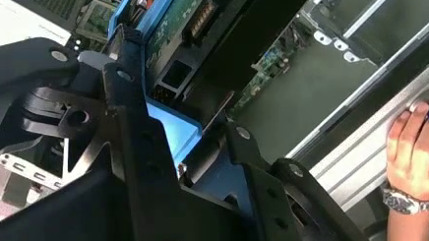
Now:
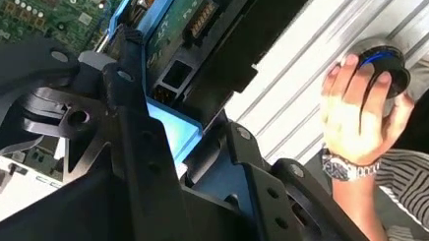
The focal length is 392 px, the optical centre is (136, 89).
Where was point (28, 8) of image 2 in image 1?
hidden
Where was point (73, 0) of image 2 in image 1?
hidden
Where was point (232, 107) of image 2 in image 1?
hidden
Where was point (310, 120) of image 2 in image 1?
[374, 157]
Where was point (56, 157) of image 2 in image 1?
hidden
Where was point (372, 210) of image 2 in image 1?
[427, 239]
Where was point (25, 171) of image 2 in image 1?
hidden
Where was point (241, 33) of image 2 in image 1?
moved
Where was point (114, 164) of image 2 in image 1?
on the gripper
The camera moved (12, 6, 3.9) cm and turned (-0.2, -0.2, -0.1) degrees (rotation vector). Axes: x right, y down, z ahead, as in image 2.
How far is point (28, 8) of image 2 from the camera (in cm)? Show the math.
In image 1: hidden, so can't triangulate
Estimated depth ≈ 44.6 cm
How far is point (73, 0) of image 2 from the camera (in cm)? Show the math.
In image 1: hidden, so can't triangulate
Estimated depth ≈ 44.3 cm
